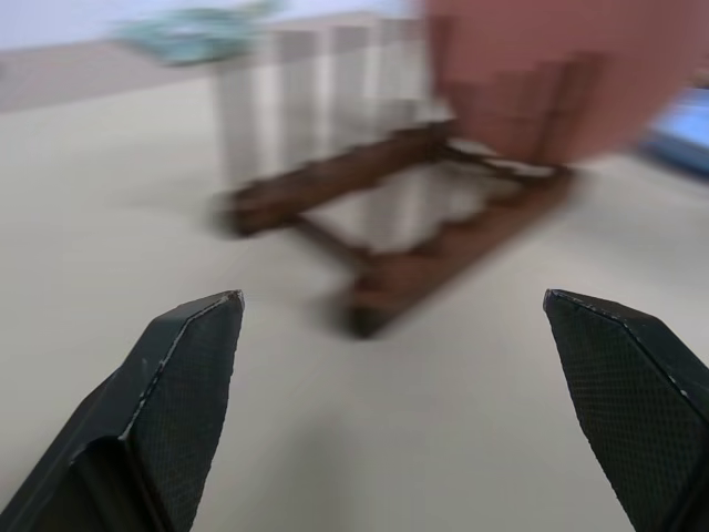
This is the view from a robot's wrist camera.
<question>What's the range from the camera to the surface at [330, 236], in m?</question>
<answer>0.239 m.</answer>
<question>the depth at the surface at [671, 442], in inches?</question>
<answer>Looks like 2.4 in.</answer>
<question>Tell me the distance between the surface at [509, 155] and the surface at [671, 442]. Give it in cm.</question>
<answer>Looks like 25.6 cm.</answer>
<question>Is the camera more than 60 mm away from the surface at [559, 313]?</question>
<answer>yes</answer>
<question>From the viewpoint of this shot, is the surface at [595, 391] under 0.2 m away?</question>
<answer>yes</answer>
